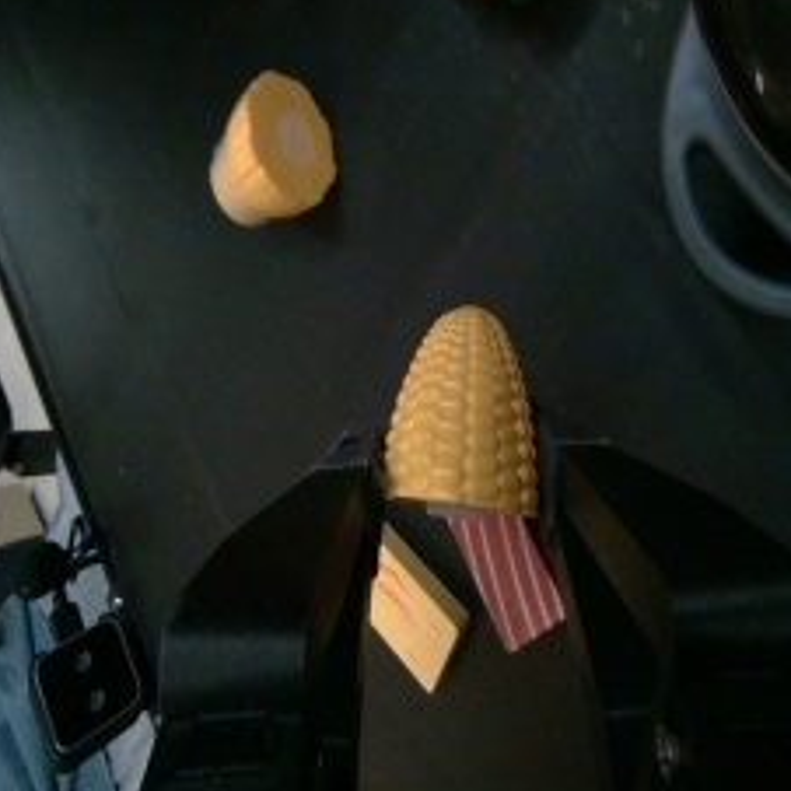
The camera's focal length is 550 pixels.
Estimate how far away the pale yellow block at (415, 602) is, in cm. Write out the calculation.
Actual size ≈ 2.7 cm
Endpoints: (383, 632), (437, 583)
Apparent size = √((437 − 383)² + (632 − 583)²) = 73 px
Distance = focal length × actual size ÷ apparent size = 550 × 2.7 ÷ 73 = 20.3 cm
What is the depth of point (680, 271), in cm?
15.8
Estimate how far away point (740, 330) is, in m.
0.151
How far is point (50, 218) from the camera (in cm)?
36.0
